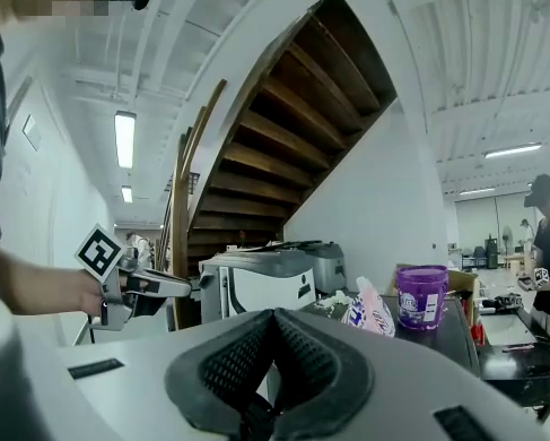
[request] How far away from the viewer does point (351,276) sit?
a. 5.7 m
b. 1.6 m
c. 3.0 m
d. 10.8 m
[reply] b. 1.6 m
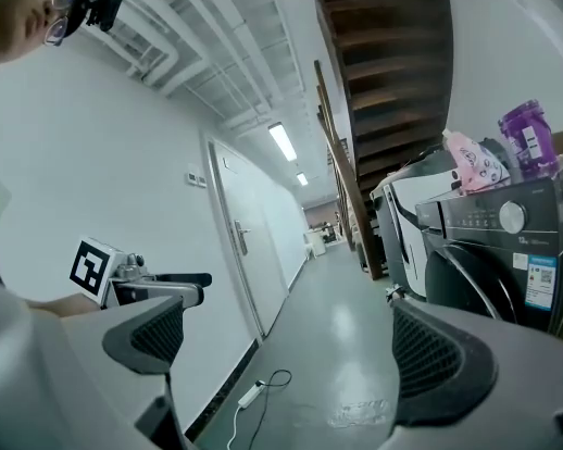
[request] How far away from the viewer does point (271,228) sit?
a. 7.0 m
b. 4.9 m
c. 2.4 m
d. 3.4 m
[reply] c. 2.4 m
